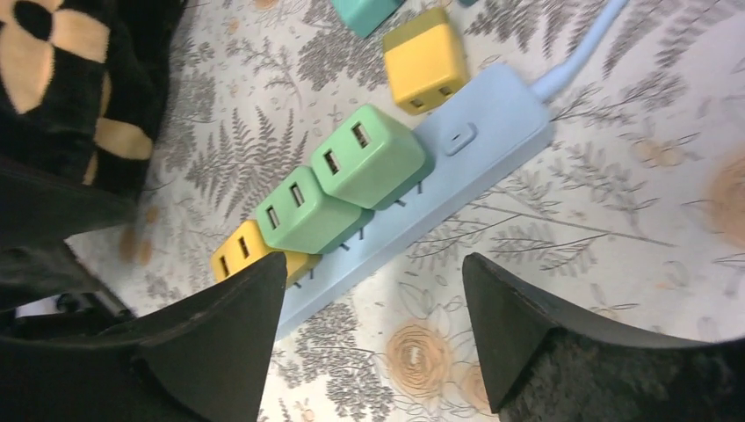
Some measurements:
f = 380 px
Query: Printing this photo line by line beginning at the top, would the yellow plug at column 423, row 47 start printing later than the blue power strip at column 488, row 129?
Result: No.
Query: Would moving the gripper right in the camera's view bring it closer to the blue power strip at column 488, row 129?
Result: Yes.
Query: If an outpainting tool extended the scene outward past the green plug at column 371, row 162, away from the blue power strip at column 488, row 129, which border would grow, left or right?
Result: Left.
